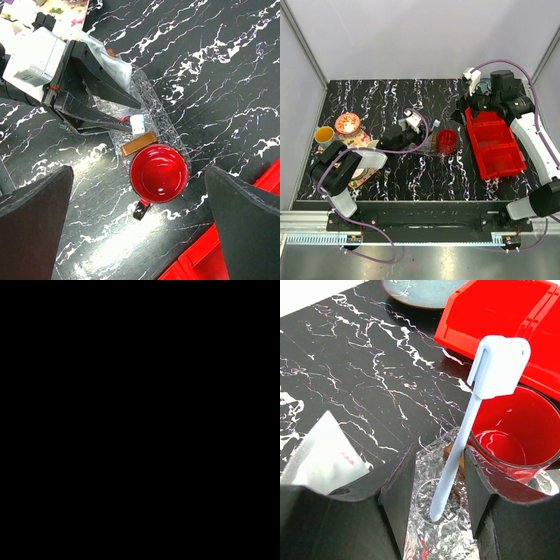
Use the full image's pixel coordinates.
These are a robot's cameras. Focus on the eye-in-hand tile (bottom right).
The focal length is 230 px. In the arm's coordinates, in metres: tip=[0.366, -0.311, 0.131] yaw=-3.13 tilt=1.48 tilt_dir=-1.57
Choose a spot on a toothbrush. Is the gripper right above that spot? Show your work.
Toothbrush: at (464, 435)
Spot straight below the gripper: (435, 502)
Offset right in the picture: about 0.015 m
Offset up in the picture: about 0.008 m
Picture right, in the arm's axes = (cos(yaw), sin(yaw)) = (cos(-3.13), sin(-3.13)) = (-1.000, -0.012)
Picture up, in the arm's axes = (-sin(yaw), cos(yaw)) = (0.012, -1.000)
Move = offset right * picture right + offset up * picture up = 0.015 * (-1.000, -0.012) + 0.008 * (0.012, -1.000) = (-0.015, -0.008) m
Target = tip + move = (0.366, -0.311) + (-0.015, -0.008) = (0.351, -0.319) m
Distance to move = sqrt((-0.015)^2 + (-0.008)^2) = 0.017 m
Lined up (within 0.02 m)? 0.017 < 0.02, so yes
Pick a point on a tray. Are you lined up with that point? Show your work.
Tray: at (429, 536)
Spot straight below the gripper: (435, 502)
Offset right in the picture: about -0.005 m
Offset up in the picture: about -0.033 m
Picture right, in the arm's axes = (cos(yaw), sin(yaw)) = (cos(-3.13), sin(-3.13)) = (-1.000, -0.012)
Picture up, in the arm's axes = (-sin(yaw), cos(yaw)) = (0.012, -1.000)
Move = offset right * picture right + offset up * picture up = -0.005 * (-1.000, -0.012) + (-0.033) * (0.012, -1.000) = (0.005, 0.033) m
Target = tip + move = (0.366, -0.311) + (0.005, 0.033) = (0.371, -0.278) m
Distance to move = sqrt(0.005^2 + 0.033^2) = 0.033 m
Lined up (within 0.02 m)? 0.033 >= 0.02, so no
